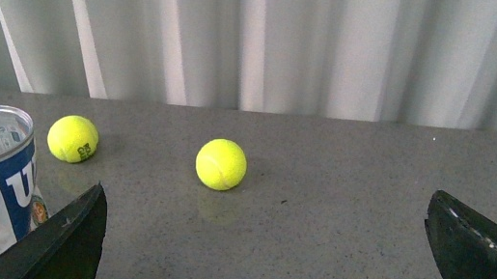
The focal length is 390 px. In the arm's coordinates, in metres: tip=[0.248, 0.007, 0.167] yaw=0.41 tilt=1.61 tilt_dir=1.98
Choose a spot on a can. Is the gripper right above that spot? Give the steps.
Can: pixel (9, 211)
Spot straight below the gripper: below the picture
Offset right in the picture: about -0.168 m
Offset up in the picture: about 0.128 m
Picture right, in the arm's axes = (cos(yaw), sin(yaw)) = (cos(0.41), sin(0.41)) = (0.917, 0.399)
Picture up, in the arm's axes = (-sin(yaw), cos(yaw)) = (-0.399, 0.917)
Move = offset right * picture right + offset up * picture up = -0.168 * (0.917, 0.399) + 0.128 * (-0.399, 0.917) = (-0.205, 0.050) m
New position = tip + move = (0.248, 0.007) + (-0.205, 0.050) = (0.043, 0.057) m
Length of the move = sqrt((-0.205)^2 + 0.050^2) = 0.211 m
Lined up (within 0.02 m)? 0.211 >= 0.02, so no
